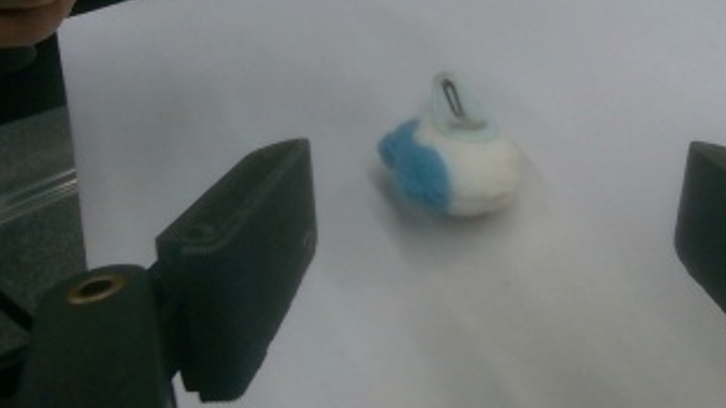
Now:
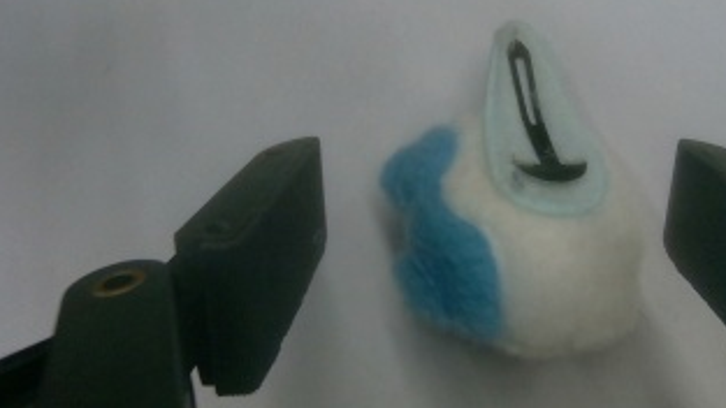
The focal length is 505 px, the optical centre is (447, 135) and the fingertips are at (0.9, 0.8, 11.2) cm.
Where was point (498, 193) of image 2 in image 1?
[442, 134]
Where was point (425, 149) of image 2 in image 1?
[401, 127]
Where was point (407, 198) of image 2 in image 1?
[394, 148]
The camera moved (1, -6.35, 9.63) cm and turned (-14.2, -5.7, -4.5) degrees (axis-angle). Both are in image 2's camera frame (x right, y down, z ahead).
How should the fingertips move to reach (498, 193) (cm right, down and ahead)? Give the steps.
Match in image 1: (442, 134)
Lens distortion: small
Without the rotation = (442, 134) rotated by (14.2, 5.7, 4.5) degrees = (498, 8)
Parallax in y = 8 - 193 = -185 px
Pixels from centre = 8 - 135 = -127 px
Depth = (focal length * move down - pixels from centre * move ahead) / parallax = (505 * (-6.35) - (-127) * 9.63) / (-185) = (-3206.75 - (-1223.01)) / (-185) = -1983.74 / (-185) = 10.7 cm
Right of the camera = (x - centre x) * depth / focal length = (498 - 447) * 10.7 / 505 = 1.1 cm
Down from the camera = (y - centre y) * depth / focal length = (193 - 135) * 10.7 / 505 = 1.2 cm
From the fingertips = (right, down, depth) - fingertips = (1.1, 1.2, 10.7) - (0.9, 0.8, 11.2) = (0.2, 0.4, -0.5) cm
Between the fingers? yes
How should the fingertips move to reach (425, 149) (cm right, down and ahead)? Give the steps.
Match in image 1: (401, 127)
Lens distortion: small
Without the rotation = (401, 127) rotated by (14.2, 5.7, 4.5) degrees = (457, -3)
Parallax in y = -3 - 149 = -152 px
Pixels from centre = -3 - 135 = -138 px
Depth = (focal length * move down - pixels from centre * move ahead) / parallax = (505 * (-6.35) - (-138) * 9.63) / (-152) = (-3206.75 - (-1328.94)) / (-152) = -1877.81 / (-152) = 12.4 cm
Right of the camera = (x - centre x) * depth / focal length = (425 - 447) * 12.4 / 505 = -0.5 cm
Down from the camera = (y - centre y) * depth / focal length = (149 - 135) * 12.4 / 505 = 0.3 cm
From the fingertips = (right, down, depth) - fingertips = (-0.5, 0.3, 12.4) - (0.9, 0.8, 11.2) = (-1.4, -0.5, 1.2) cm
Between the fingers? maybe
